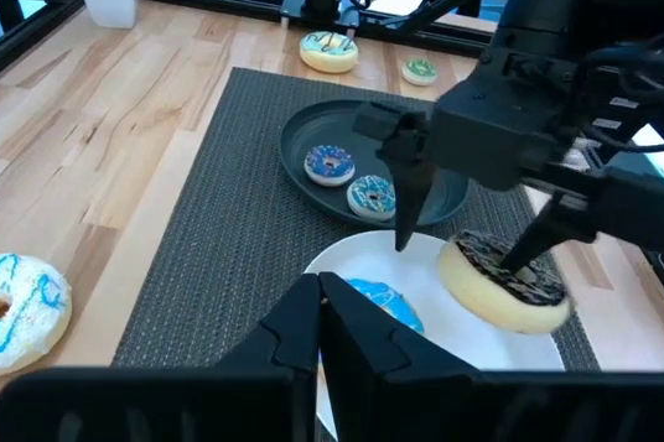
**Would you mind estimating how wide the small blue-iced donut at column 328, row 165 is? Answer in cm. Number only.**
4.8

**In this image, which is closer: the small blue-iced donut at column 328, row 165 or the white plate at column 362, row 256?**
white plate

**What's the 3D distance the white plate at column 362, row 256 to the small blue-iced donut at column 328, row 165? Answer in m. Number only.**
0.108

